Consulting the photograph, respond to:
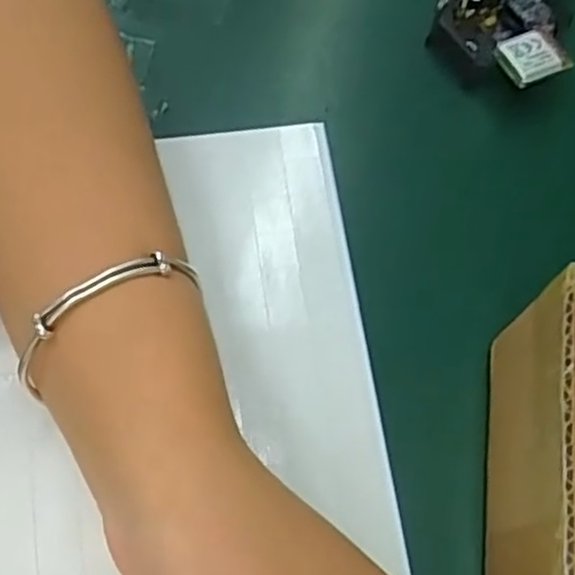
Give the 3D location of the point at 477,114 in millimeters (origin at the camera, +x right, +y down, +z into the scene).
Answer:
(76, -68, 322)

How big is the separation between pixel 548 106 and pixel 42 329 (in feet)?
0.727

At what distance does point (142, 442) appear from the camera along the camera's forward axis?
0.178 meters

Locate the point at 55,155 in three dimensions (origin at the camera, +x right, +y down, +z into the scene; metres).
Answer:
(-0.071, -0.039, 0.217)

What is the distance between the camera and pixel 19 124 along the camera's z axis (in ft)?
0.700

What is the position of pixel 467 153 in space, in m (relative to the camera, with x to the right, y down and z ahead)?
(0.075, -0.054, 0.334)

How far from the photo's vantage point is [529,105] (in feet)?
1.018

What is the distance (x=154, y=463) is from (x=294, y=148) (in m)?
0.161

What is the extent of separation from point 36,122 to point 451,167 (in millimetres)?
193

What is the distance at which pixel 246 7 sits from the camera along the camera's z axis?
0.354 metres

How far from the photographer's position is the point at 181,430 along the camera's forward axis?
0.182 meters

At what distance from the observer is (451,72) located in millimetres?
321

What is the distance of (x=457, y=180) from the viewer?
1.131ft

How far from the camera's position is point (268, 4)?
1.163 ft

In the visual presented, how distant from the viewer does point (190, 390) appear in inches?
7.49

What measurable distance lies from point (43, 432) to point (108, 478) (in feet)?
0.239
